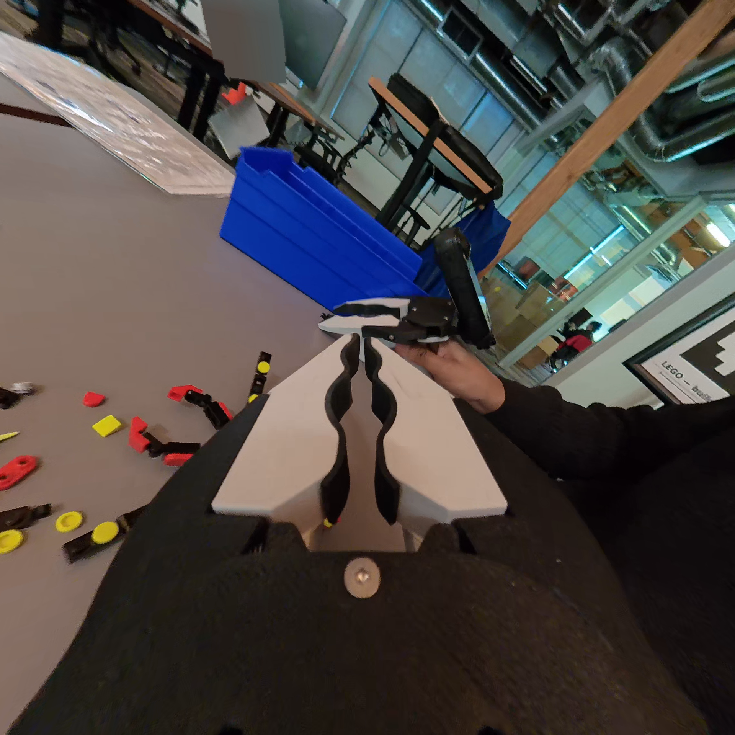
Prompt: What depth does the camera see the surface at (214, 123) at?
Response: Its depth is about 2604 millimeters.

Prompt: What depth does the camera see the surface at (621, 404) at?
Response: Its depth is about 2570 millimeters.

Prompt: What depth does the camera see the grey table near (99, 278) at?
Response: Its depth is about 229 millimeters.

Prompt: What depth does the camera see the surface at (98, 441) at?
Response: Its depth is about 160 millimeters.

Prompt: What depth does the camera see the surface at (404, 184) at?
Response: Its depth is about 1500 millimeters.

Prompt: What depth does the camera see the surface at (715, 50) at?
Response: Its depth is about 1878 millimeters.

